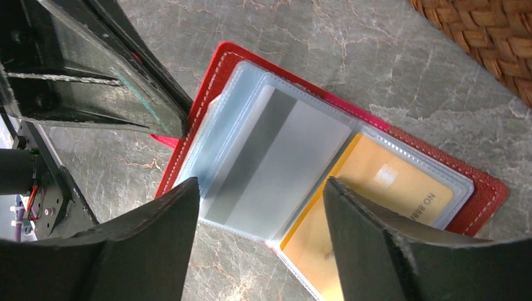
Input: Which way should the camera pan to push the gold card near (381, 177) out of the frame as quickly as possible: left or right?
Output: Left
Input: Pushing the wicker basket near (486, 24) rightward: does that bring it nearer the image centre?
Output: No
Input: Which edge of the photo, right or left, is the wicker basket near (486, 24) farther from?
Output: Left
